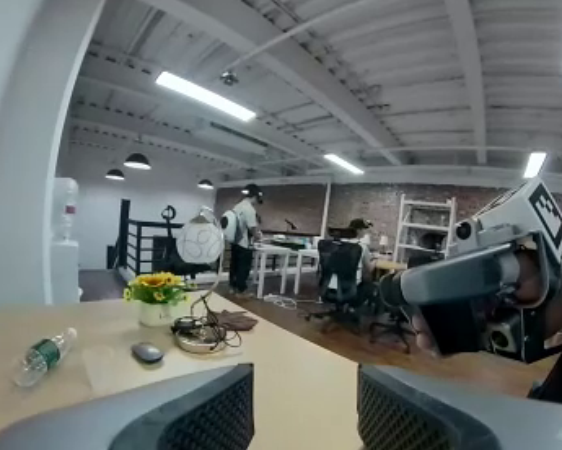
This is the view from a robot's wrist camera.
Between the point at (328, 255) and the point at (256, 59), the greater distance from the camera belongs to the point at (328, 255).
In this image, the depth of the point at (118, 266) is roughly 12.5 ft.
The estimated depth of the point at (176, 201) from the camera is 19.1 ft.
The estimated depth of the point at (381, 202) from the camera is 15.9 ft.
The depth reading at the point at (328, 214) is 17.6 ft.
